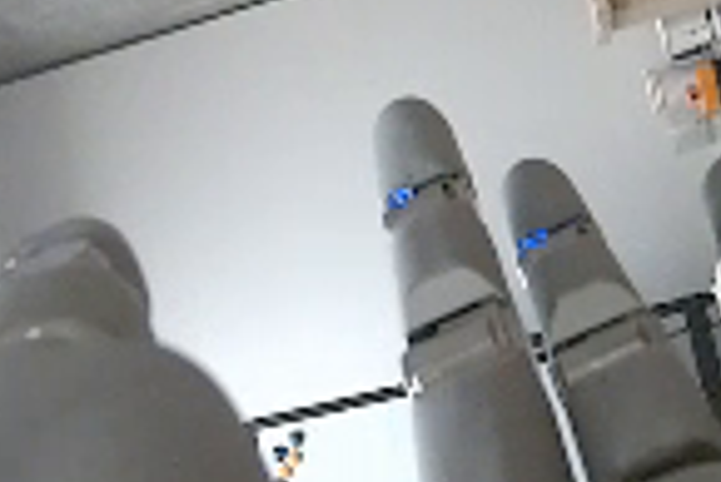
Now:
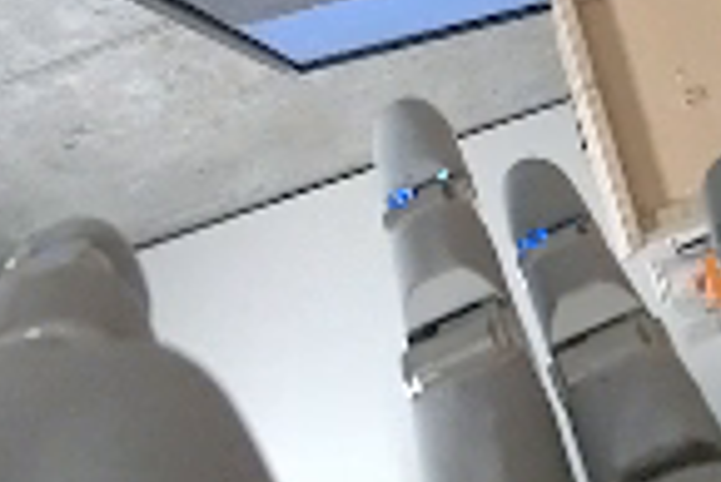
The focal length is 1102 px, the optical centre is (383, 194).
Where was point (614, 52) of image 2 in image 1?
out of view
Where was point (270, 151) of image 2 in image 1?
out of view
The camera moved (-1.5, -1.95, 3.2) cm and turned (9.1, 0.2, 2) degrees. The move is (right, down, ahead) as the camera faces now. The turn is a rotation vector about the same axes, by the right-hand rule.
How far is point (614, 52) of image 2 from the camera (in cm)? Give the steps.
Same point in image 1: out of view, so can't triangulate
Depth by eye ≈ 60.6 cm
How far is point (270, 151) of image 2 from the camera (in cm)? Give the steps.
Same point in image 1: out of view, so can't triangulate
Depth by eye ≈ 233.6 cm
